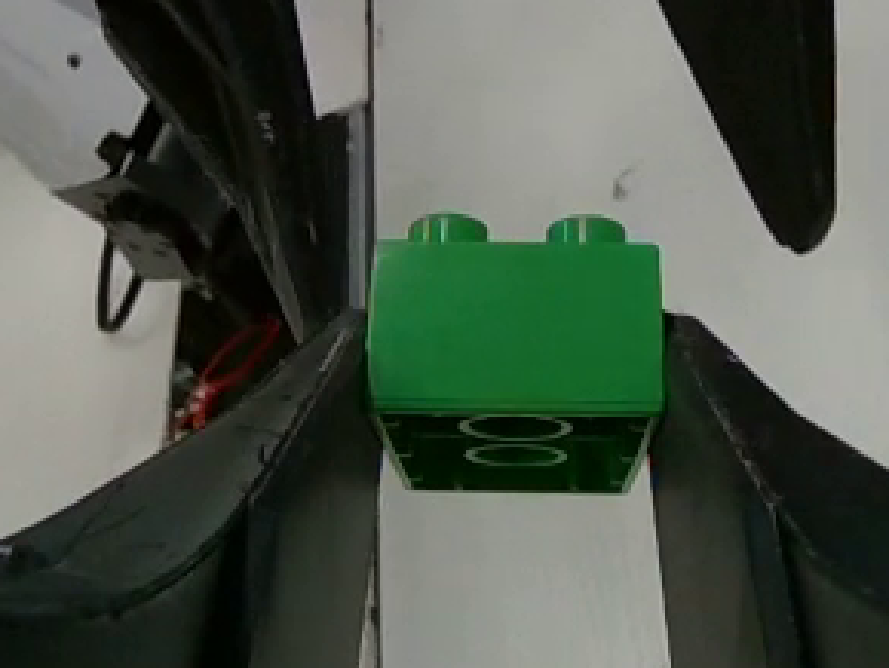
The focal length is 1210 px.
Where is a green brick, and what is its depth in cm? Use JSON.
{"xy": [513, 353], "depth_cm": 12.8}
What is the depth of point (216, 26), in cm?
16.3
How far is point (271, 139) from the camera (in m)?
0.17
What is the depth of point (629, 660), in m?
0.43
